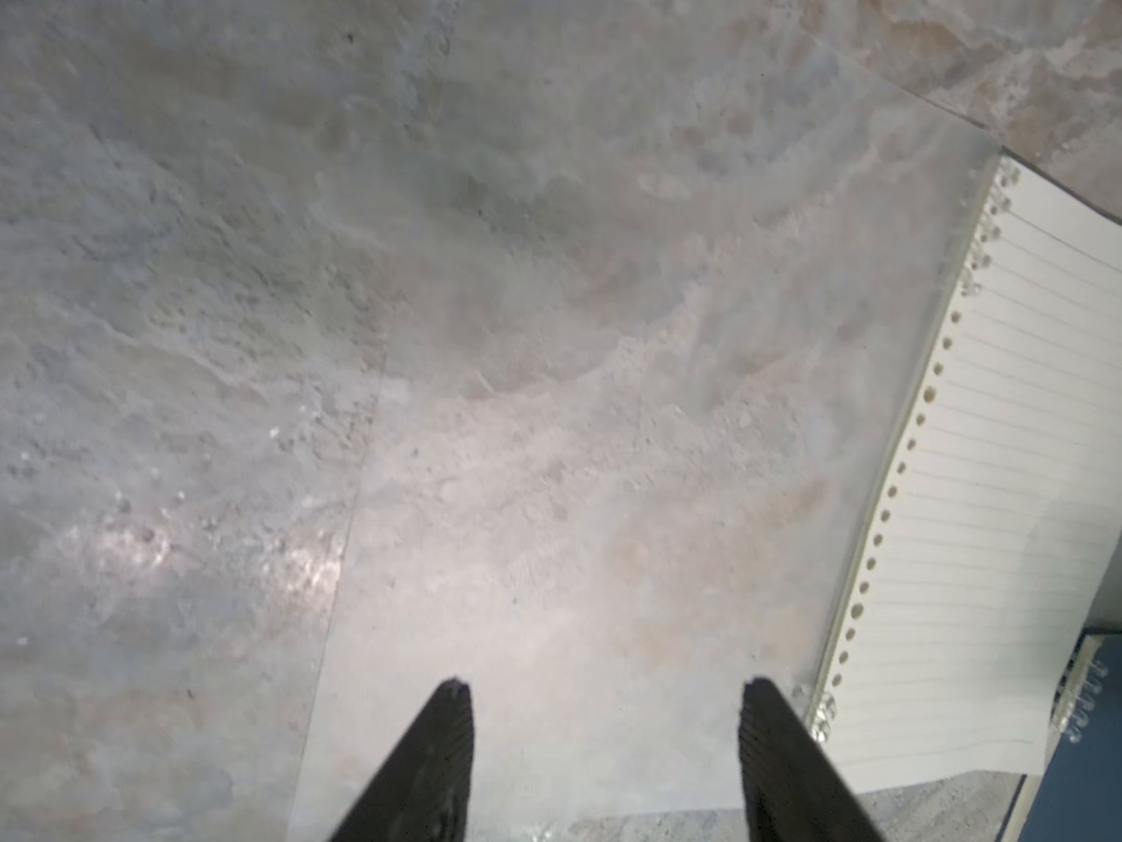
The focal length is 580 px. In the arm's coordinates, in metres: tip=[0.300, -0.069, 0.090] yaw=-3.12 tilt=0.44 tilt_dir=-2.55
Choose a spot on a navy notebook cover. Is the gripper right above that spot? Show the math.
Navy notebook cover: at (1107, 779)
Where the gripper would land: (503, 486)
Offset right in the picture ~ 0.357 m
Offset up in the picture ~ -0.237 m
Picture right, in the arm's axes = (cos(yaw), sin(yaw)) = (cos(-3.12), sin(-3.12)) = (-1.000, -0.022)
Picture up, in the arm's axes = (-sin(yaw), cos(yaw)) = (0.022, -1.000)
Move = offset right * picture right + offset up * picture up = 0.357 * (-1.000, -0.022) + (-0.237) * (0.022, -1.000) = (-0.362, 0.229) m
Target = tip + move = (0.300, -0.069) + (-0.362, 0.229) = (-0.062, 0.160) m
Distance to move = sqrt((-0.362)**2 + 0.229**2) = 0.428 m
Lined up (within 0.02 m)? 0.428 >= 0.02, so no
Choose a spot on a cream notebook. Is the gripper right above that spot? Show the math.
Cream notebook: at (1085, 319)
Where the gripper would land: (503, 486)
Offset right in the picture ~ 0.250 m
Offset up in the picture ~ 0.034 m
Picture right, in the arm's axes = (cos(yaw), sin(yaw)) = (cos(-3.12), sin(-3.12)) = (-1.000, -0.022)
Picture up, in the arm's axes = (-sin(yaw), cos(yaw)) = (0.022, -1.000)
Move = offset right * picture right + offset up * picture up = 0.250 * (-1.000, -0.022) + 0.034 * (0.022, -1.000) = (-0.249, -0.040) m
Target = tip + move = (0.300, -0.069) + (-0.249, -0.040) = (0.051, -0.109) m
Distance to move = sqrt((-0.249)**2 + (-0.040)**2) = 0.252 m
Lined up (within 0.02 m)? 0.252 >= 0.02, so no
